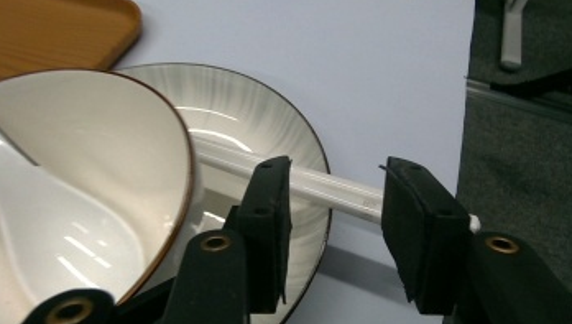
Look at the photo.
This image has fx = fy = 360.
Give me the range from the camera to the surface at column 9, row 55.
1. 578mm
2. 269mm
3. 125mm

2

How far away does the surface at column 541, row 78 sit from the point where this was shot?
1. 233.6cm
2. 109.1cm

2

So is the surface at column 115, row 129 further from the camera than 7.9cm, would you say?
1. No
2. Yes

2

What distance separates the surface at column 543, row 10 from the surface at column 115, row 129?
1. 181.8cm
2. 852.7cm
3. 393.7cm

1

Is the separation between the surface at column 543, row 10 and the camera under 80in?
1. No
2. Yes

2

